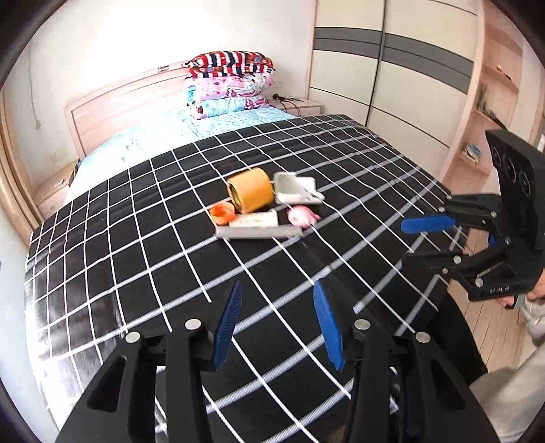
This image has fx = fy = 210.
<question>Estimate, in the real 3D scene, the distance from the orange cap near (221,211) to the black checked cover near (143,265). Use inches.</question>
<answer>About 4.5 in.</answer>
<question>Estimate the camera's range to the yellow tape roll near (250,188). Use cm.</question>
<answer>Approximately 22.9 cm.</answer>
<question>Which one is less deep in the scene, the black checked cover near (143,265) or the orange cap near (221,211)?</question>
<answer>That would be the black checked cover.</answer>
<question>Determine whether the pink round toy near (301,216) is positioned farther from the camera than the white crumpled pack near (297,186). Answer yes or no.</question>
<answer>No</answer>
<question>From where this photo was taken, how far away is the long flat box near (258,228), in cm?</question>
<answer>The depth is 23.0 cm.</answer>
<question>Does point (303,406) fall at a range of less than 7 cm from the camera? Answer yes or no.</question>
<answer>No</answer>
